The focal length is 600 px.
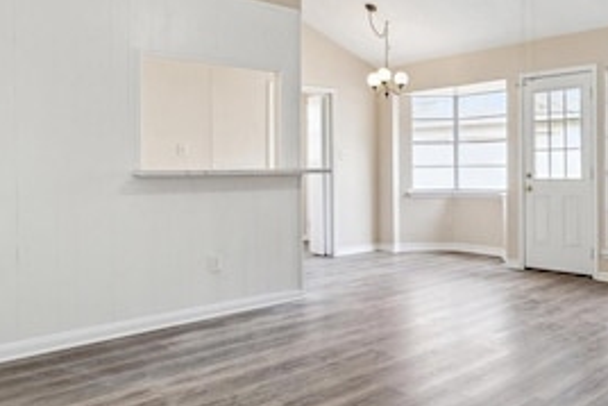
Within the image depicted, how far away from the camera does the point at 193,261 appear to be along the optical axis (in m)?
4.72

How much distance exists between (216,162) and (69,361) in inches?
111

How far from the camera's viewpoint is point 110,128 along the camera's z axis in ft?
14.1

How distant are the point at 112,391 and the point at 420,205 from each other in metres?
5.15

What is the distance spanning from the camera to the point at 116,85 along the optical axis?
4.30 meters

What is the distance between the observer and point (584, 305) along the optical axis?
14.8 feet

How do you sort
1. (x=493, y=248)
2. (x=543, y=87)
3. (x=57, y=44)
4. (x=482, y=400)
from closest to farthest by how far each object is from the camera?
1. (x=482, y=400)
2. (x=57, y=44)
3. (x=543, y=87)
4. (x=493, y=248)

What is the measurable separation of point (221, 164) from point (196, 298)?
2.02 m

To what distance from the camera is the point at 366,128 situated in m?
8.05

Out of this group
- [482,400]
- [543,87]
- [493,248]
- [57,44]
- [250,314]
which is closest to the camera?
[482,400]

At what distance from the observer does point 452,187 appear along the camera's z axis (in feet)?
25.3

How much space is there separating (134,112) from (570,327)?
132 inches

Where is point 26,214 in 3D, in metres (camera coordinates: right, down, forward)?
(-1.56, 0.04, 4.07)

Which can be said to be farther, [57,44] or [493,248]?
[493,248]

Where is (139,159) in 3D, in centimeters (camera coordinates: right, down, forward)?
(-105, -32, 447)

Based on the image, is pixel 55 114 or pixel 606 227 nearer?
pixel 55 114

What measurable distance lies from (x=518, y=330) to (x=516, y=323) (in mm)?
176

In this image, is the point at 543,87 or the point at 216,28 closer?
the point at 216,28

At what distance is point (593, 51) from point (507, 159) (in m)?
1.59

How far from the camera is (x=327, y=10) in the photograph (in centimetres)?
694

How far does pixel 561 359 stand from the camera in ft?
10.9

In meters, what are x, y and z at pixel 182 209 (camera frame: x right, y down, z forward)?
(-0.80, 0.03, 4.66)

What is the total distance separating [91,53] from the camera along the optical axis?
13.8 ft
